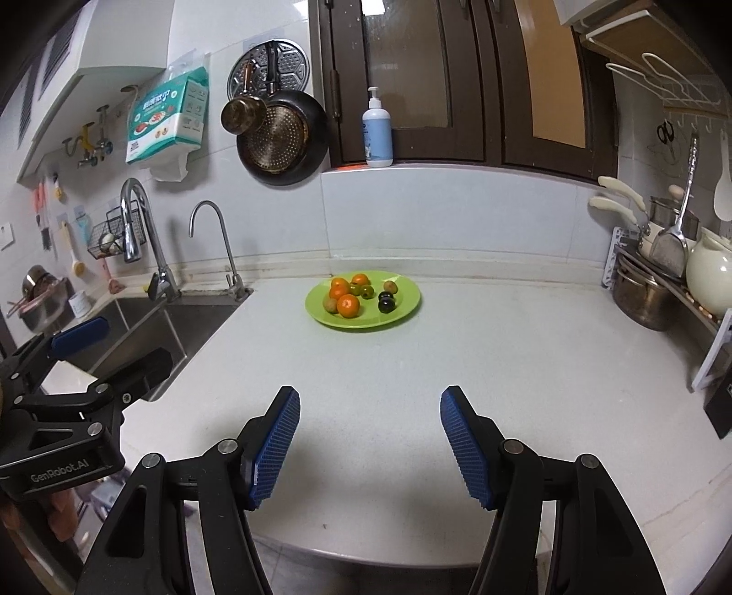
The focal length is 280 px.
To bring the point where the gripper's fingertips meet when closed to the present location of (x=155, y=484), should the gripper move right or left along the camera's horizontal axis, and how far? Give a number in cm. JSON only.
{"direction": "left", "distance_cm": 6.0}

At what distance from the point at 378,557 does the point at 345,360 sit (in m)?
0.275

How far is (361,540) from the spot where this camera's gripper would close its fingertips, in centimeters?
17.4

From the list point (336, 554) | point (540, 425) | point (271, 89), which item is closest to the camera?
point (336, 554)

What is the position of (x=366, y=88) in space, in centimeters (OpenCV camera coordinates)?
(-0.8, -51.1, 48.5)

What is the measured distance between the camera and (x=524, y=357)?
37.9cm

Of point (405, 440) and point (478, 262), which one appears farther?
point (478, 262)

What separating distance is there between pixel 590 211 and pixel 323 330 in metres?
0.656

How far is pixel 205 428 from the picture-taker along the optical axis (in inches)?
11.88

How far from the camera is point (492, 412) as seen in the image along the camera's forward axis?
0.304 metres

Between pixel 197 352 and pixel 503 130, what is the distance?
78.7 centimetres

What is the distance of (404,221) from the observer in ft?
1.925

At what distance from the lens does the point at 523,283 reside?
0.577 m

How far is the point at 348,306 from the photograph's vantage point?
0.480 meters

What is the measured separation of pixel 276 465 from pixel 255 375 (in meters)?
0.341

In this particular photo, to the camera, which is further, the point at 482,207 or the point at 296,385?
the point at 482,207

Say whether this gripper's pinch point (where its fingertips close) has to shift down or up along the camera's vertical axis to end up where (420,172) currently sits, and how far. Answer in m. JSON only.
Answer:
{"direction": "up", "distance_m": 0.329}

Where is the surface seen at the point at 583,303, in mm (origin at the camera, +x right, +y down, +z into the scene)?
(470, -26, 492)

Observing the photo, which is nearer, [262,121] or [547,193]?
[262,121]

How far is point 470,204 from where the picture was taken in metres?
0.542

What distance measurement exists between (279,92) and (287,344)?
0.518 meters

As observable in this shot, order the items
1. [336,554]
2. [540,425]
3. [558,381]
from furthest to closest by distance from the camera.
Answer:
[558,381], [540,425], [336,554]

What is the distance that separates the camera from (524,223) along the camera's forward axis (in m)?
0.537

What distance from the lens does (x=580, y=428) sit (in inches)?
10.03

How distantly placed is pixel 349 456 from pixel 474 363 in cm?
21.8

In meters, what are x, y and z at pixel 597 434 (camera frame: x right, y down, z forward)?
(0.280, 0.147, 0.239)

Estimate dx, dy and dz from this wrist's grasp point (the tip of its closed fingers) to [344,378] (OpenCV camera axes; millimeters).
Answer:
(-36, 50, 246)
